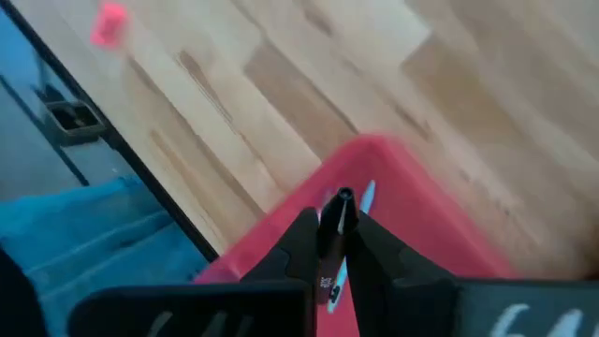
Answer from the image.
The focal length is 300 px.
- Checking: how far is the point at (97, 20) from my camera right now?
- It's roughly 33.8 centimeters from the lens.
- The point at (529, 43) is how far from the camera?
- Around 19.1 centimeters.
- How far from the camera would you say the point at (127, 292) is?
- 3.5 centimeters or so.
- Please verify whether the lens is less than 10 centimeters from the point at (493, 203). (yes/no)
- no
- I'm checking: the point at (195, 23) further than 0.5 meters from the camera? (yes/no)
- no
